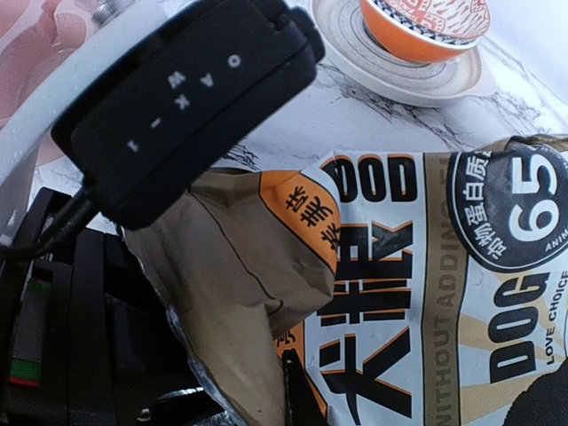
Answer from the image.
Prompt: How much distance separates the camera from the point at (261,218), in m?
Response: 0.112 meters

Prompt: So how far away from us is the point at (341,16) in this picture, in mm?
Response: 258 millimeters

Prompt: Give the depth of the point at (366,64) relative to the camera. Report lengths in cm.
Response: 24.2 centimeters

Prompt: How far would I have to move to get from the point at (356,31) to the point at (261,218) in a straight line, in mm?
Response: 239 millimeters

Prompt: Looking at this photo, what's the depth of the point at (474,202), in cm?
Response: 9.8 centimeters

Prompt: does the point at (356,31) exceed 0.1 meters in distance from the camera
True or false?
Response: true

